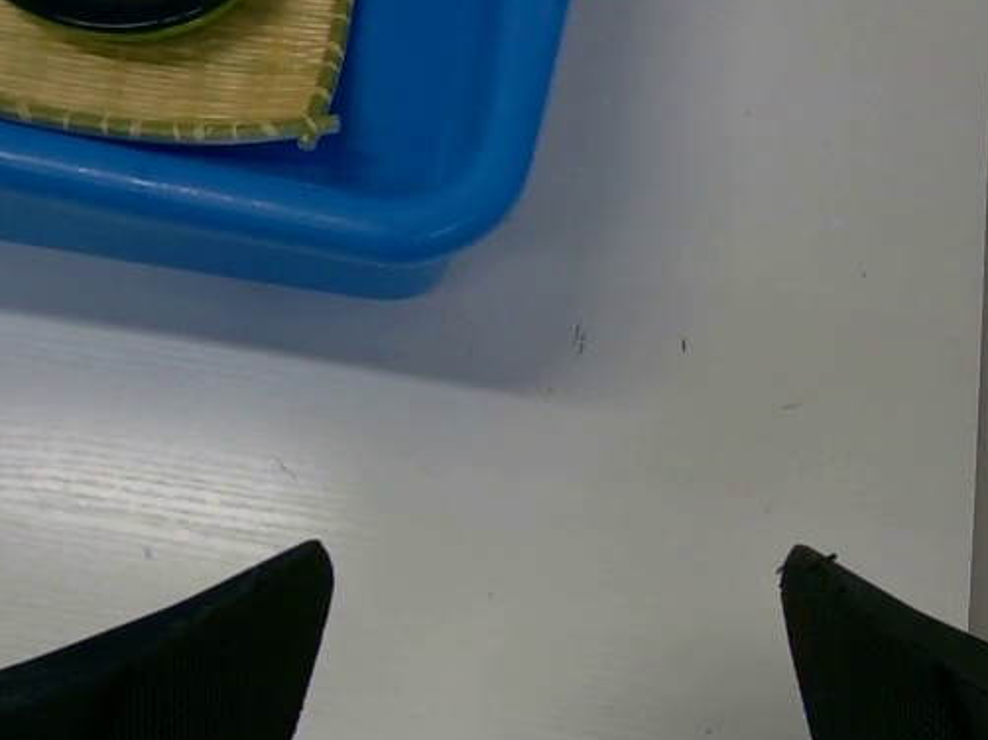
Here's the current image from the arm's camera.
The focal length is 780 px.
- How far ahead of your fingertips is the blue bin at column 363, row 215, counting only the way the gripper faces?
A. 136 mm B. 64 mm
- A
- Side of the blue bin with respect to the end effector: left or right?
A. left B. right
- A
